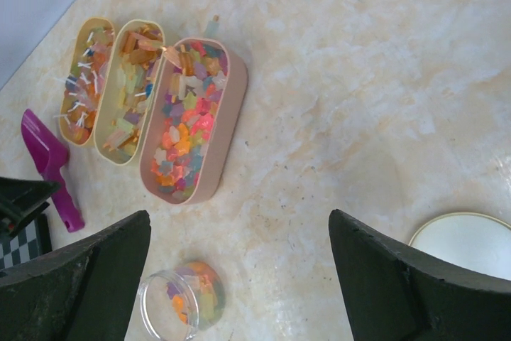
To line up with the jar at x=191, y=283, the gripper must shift left.
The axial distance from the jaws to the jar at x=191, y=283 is 0.042 meters.
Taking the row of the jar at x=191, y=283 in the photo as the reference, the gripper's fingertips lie above it.
